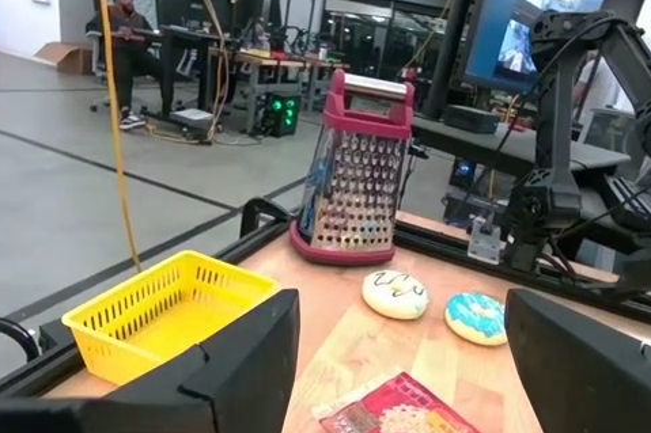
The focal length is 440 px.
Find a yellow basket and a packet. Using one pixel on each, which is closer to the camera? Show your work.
Yellow basket: pixel (165, 310), depth ~ 43.4 cm
Packet: pixel (392, 424), depth ~ 35.3 cm
Compare the depths: 35.3 < 43.4
Answer: packet
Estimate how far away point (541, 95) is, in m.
0.67
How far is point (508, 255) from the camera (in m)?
0.70
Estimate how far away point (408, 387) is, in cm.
39.7
